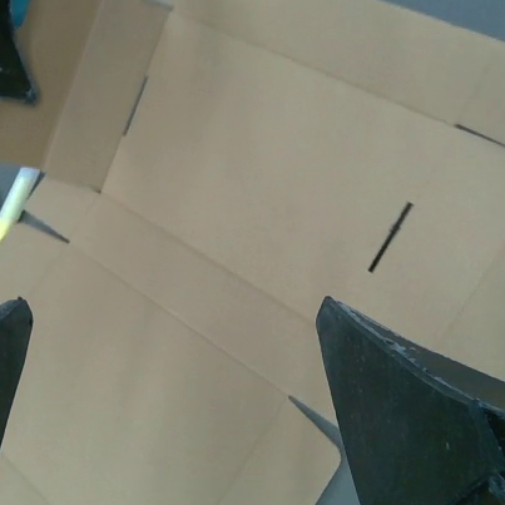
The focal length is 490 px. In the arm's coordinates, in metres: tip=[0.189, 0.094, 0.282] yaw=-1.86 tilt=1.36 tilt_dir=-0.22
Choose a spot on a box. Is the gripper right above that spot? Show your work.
Box: at (262, 139)
Going straight down, the gripper lands at: (281, 423)
Offset right in the picture: about 0.013 m (measured in the arm's xy plane; from this camera angle, the point appears left of the landing spot)
Offset up in the picture: about 0.213 m
Picture right, in the arm's axes = (cos(yaw), sin(yaw)) = (cos(-1.86), sin(-1.86)) = (-0.285, -0.958)
Picture up, in the arm's axes = (-sin(yaw), cos(yaw)) = (0.958, -0.285)
Move = offset right * picture right + offset up * picture up = 0.013 * (-0.285, -0.958) + 0.213 * (0.958, -0.285) = (0.200, -0.073) m
Target = tip + move = (0.189, 0.094) + (0.200, -0.073) = (0.389, 0.021) m
Distance to move = sqrt(0.200^2 + (-0.073)^2) = 0.213 m
Lined up (within 0.02 m)? 0.213 >= 0.02, so no
